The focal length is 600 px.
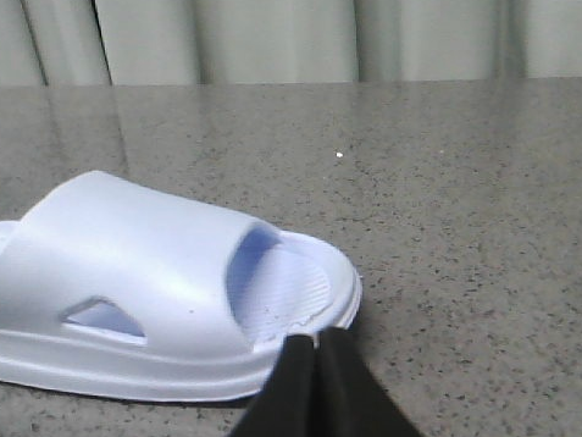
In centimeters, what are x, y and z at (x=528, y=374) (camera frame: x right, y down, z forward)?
(8.8, 5.7, 21.8)

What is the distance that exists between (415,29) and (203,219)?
0.418m

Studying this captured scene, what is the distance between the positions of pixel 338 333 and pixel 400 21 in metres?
0.535

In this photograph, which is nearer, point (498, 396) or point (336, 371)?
point (336, 371)

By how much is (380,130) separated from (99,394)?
0.317 meters

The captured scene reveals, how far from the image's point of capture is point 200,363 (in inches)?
8.21

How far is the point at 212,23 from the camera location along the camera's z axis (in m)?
0.621

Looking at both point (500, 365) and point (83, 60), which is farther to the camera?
point (83, 60)

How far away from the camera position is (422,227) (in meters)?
0.324

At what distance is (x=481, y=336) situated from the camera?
0.239 metres

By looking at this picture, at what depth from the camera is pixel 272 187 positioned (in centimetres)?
38.7

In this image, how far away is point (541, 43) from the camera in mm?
571

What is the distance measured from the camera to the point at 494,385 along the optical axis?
0.214 m

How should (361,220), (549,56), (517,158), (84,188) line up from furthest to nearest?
(549,56) > (517,158) > (361,220) > (84,188)

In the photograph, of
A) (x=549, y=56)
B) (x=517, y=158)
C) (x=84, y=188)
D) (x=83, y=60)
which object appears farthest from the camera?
(x=83, y=60)

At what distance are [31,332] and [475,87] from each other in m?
0.465

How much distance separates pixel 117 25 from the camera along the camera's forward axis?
627mm

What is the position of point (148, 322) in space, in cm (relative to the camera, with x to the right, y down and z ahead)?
(-4.9, 3.6, 20.9)

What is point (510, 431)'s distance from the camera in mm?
195

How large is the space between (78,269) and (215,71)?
1.516 ft

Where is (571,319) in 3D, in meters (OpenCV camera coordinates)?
(0.116, 0.042, 0.244)

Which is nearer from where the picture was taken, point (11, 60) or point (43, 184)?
point (43, 184)

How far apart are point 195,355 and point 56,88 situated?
531mm
